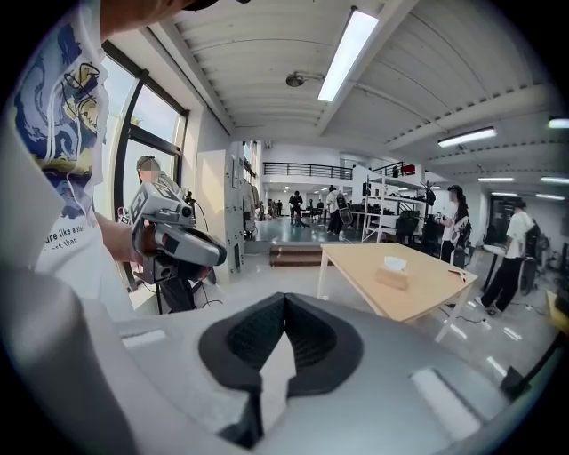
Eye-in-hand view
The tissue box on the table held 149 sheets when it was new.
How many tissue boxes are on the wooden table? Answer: There is one tissue box on the table.
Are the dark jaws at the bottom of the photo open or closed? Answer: Slightly open
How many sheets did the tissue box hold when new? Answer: 149 sheets
Tell me how far into the scene the spot at pixel 332,279 sits, measured from the camera. Answer: 2.01 m
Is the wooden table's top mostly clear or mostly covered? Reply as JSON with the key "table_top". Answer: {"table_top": "mostly clear"}
What's the z-distance of the spot at pixel 230,215 from the camera? Answer: 1.82 m
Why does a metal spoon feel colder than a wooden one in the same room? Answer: Metal conducts heat away from your hand faster than wood does.
Is distance camera to the box seen at 391,275 smaller than 1 m? Reply YES or NO. Answer: YES
